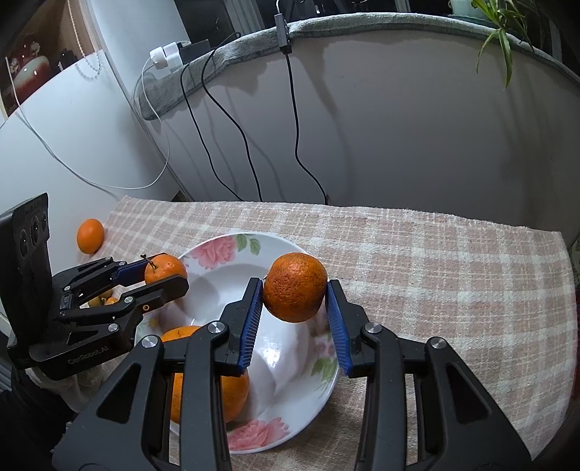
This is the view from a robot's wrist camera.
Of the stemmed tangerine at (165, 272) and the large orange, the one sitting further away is the stemmed tangerine.
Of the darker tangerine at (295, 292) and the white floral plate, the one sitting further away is the white floral plate.
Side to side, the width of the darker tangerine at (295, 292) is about 1.3 in.
